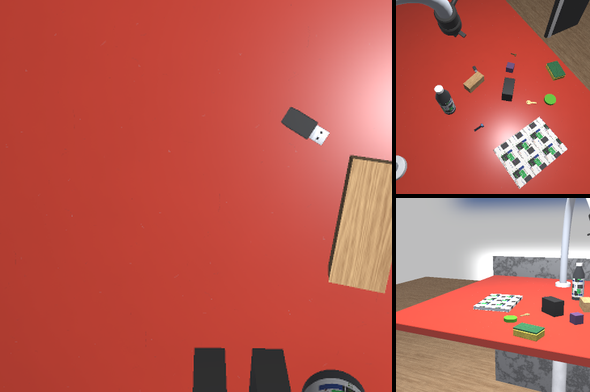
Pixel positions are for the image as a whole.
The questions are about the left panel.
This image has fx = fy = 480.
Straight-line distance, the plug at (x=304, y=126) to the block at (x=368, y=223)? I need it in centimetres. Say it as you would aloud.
nine centimetres
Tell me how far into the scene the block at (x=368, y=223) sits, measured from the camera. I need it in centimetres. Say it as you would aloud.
thirty-five centimetres
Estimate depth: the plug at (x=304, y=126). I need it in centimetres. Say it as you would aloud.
thirty-eight centimetres
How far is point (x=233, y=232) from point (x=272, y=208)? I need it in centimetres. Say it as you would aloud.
four centimetres
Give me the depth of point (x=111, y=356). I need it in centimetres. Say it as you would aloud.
forty-seven centimetres
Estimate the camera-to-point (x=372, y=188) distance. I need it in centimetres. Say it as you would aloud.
thirty-five centimetres
